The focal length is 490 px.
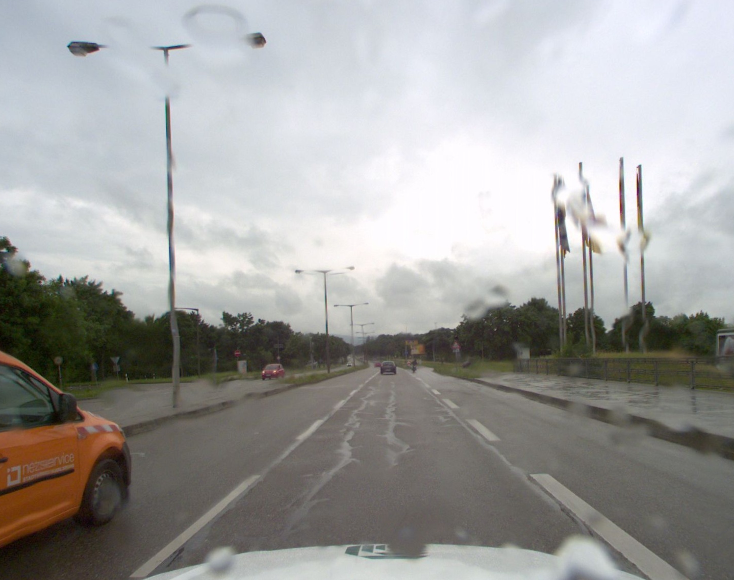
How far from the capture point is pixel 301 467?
6855mm

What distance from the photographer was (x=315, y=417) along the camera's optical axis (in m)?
12.6

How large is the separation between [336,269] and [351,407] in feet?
109

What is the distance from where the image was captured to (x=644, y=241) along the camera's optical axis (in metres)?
49.6

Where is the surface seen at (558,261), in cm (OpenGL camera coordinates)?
(2000, 272, -5164)

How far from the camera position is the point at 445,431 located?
9.76 m

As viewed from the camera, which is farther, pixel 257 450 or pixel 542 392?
pixel 542 392

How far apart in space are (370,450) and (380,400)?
963 centimetres

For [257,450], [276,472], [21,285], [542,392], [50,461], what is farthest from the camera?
[21,285]

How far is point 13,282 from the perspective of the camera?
2747 cm

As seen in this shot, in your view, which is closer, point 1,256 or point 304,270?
point 1,256

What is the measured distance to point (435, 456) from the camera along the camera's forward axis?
733 centimetres

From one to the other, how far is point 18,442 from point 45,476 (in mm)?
317

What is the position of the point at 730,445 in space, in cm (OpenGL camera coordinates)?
(563, -237, -725)

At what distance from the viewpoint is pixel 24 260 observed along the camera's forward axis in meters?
29.2

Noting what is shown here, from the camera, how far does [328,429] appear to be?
34.1 ft

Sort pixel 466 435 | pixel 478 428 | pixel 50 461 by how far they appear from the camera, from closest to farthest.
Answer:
1. pixel 50 461
2. pixel 466 435
3. pixel 478 428

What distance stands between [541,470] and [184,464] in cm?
506

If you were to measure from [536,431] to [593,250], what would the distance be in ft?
169

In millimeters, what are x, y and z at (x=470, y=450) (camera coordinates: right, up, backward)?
(1705, -2610, -7814)

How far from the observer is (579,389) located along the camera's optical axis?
17404 millimetres

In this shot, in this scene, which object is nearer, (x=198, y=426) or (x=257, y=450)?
(x=257, y=450)

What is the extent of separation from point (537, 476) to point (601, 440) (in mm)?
3020
